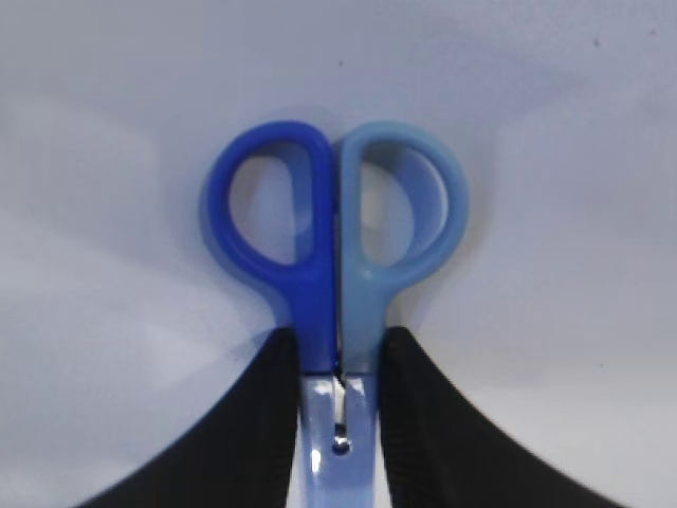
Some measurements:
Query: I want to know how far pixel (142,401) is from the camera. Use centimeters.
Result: About 12.2 cm.
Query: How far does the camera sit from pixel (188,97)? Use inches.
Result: About 4.1 in.
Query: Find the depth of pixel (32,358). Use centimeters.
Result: About 11.8 cm.
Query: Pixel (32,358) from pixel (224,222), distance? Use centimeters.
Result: About 5.7 cm.
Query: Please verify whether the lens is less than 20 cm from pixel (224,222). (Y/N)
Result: Y.
